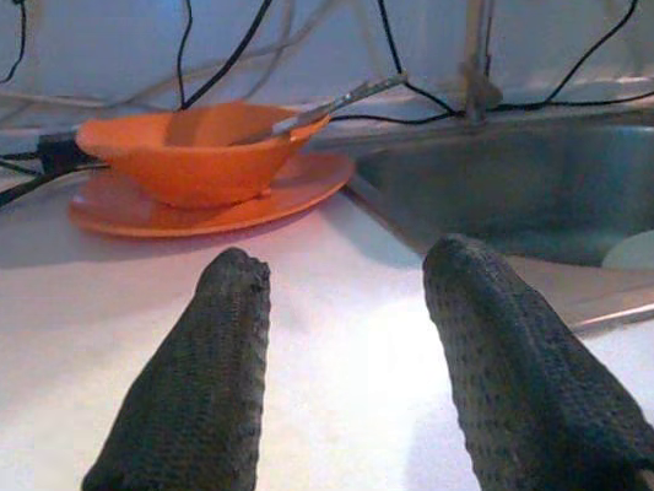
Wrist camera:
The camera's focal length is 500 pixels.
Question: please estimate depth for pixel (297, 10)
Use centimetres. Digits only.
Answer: 57.8

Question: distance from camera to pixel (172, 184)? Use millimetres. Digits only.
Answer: 354

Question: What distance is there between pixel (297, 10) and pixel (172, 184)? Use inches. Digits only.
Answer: 13.0

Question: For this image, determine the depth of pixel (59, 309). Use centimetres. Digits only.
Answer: 27.3

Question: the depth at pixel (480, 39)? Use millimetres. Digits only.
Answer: 633

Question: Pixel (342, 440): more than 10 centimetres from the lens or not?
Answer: Yes

